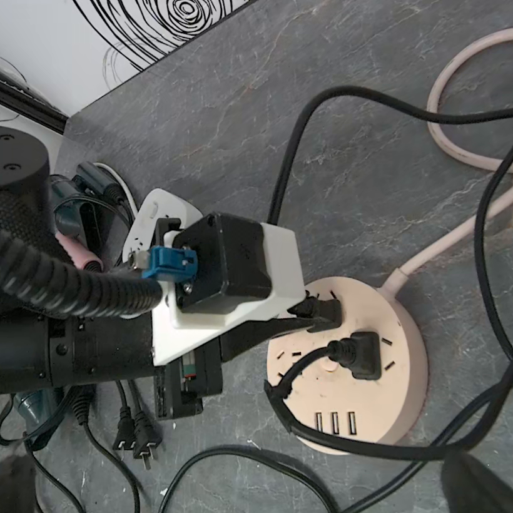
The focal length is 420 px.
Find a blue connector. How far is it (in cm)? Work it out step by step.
Position in the image: (171, 263)
Endpoints: (148, 262), (197, 267)
Size in pixels = sqrt((197 - 148)**2 + (267 - 262)**2) = 49 px
Real size ~ 1.8 cm
Depth = focal length * real size / size in pixels = 420 * 1.8 / 49 = 15.4 cm
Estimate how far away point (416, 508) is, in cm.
25.2
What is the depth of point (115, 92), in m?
0.726
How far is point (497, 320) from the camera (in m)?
0.233
